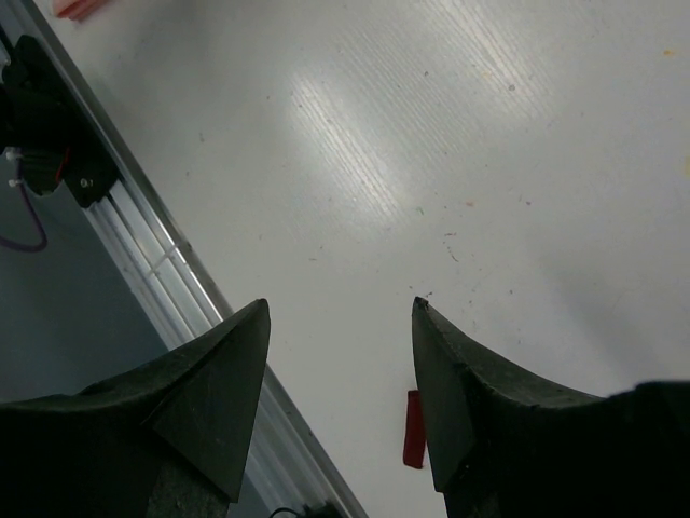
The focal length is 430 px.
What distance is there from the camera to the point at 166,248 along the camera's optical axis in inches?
17.66

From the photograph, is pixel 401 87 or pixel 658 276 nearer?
pixel 658 276

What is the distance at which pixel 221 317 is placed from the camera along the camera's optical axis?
435 mm

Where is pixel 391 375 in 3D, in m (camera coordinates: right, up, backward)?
(0.033, -0.103, -0.372)

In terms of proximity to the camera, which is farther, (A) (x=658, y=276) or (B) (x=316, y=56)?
(B) (x=316, y=56)

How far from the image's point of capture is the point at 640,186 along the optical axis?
0.909 ft

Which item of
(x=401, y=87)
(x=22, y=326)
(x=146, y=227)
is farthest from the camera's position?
(x=22, y=326)

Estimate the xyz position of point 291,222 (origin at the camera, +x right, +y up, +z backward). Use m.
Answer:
(-0.057, 0.031, -0.387)

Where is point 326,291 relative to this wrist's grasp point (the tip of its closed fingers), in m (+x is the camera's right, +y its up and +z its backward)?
(-0.020, -0.013, -0.235)

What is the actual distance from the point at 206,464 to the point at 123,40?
1.570 ft

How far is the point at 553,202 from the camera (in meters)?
0.299

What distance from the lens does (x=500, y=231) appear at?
0.316 m

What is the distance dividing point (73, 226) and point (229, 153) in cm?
25.0

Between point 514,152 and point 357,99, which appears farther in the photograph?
point 357,99

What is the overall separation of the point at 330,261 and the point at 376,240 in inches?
1.91

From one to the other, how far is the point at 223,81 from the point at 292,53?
76mm

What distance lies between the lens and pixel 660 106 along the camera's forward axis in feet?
0.875

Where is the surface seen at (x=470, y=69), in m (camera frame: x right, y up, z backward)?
(0.085, 0.136, -0.307)

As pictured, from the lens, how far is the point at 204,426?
0.086 m

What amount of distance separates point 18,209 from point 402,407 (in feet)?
1.786

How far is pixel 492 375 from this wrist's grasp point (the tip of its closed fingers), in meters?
0.074

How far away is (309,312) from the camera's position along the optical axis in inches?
15.53

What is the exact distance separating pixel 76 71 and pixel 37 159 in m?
0.112

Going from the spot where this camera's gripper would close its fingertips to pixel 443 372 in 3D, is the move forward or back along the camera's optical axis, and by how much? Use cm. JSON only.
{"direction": "back", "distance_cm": 5.5}

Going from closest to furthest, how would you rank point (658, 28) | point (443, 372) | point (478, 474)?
point (478, 474) → point (443, 372) → point (658, 28)

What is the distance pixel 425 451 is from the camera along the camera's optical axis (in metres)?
0.368

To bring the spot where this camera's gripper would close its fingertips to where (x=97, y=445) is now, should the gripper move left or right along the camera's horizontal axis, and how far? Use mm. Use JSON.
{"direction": "left", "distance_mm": 27}
